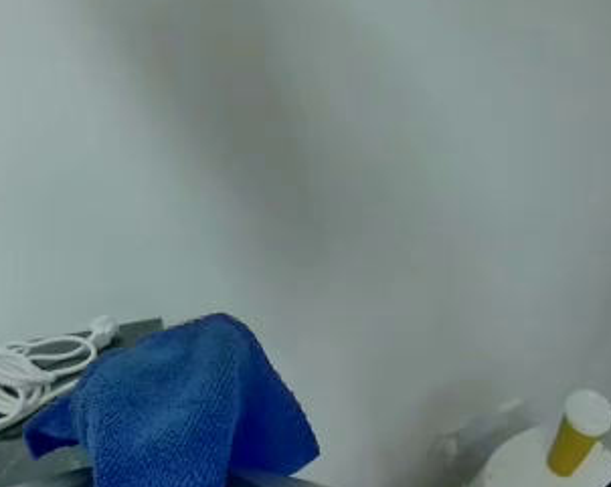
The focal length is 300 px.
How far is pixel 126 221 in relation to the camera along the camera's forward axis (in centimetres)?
37.7

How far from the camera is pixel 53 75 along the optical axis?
12.07 inches

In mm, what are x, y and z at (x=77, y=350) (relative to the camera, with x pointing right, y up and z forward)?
(-293, -136, 308)

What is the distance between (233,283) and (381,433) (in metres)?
0.453

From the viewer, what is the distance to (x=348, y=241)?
472 mm

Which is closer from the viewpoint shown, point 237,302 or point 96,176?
point 96,176

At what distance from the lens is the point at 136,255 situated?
0.390m

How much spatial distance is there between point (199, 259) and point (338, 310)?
0.754ft

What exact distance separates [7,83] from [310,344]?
609 mm

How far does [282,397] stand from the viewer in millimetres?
105

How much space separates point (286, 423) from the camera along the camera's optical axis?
10.4cm

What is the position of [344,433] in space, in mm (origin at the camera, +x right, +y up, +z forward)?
(103, -364, 566)

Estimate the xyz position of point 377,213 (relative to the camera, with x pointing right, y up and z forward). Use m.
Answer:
(0.102, 0.043, 0.473)

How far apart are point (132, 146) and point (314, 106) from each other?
0.788 feet

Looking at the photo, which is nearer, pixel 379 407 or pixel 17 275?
pixel 17 275

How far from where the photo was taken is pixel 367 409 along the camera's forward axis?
0.565 metres

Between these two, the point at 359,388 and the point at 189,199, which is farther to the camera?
the point at 359,388

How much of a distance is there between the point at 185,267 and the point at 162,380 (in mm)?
358

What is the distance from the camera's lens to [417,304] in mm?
533

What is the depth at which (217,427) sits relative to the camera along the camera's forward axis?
0.075 meters

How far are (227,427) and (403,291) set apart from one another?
475mm
